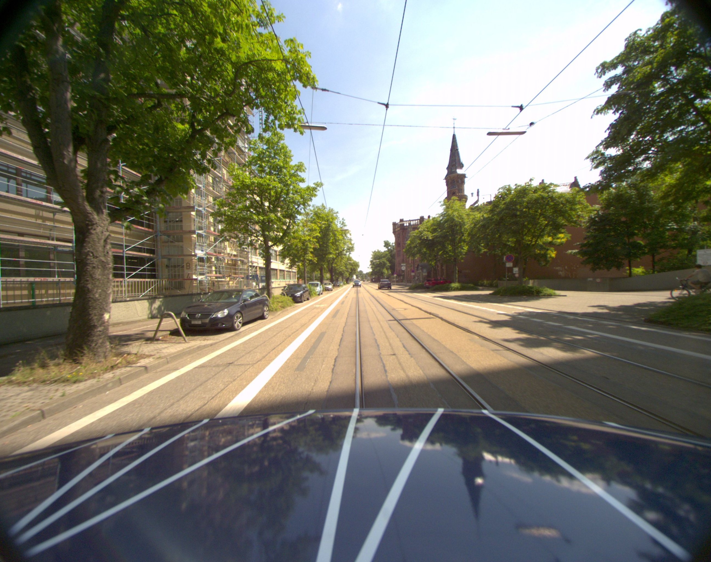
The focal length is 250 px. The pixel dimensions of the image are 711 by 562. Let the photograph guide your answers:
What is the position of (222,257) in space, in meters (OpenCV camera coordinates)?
(-13.49, -2.65, 24.95)

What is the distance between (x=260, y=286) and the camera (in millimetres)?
23159

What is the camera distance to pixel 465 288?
96.3 feet

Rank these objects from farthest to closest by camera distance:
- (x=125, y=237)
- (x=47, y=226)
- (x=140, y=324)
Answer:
(x=47, y=226) → (x=140, y=324) → (x=125, y=237)

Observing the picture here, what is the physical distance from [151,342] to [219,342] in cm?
188

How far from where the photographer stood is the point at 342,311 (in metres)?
13.4

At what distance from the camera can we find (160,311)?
37.0 ft

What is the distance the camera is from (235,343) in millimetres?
7527

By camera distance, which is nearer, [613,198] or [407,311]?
[407,311]

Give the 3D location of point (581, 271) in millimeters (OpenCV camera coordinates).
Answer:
(30804, -1687, 34295)

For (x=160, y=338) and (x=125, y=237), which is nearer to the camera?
(x=125, y=237)

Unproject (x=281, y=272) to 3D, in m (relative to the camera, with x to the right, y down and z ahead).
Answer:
(-17.97, -2.60, 59.04)

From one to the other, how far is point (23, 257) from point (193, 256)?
8.50 m

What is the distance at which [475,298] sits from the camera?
62.6ft

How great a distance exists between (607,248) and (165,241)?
41209 millimetres

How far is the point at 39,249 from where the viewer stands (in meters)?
13.9

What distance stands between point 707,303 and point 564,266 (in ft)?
115

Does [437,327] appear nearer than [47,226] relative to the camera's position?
Yes

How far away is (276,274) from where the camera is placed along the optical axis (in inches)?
2195

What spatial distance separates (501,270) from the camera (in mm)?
38494

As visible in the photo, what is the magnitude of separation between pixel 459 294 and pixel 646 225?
61.5ft

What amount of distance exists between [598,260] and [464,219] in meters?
12.9

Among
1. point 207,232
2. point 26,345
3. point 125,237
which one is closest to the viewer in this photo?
point 125,237
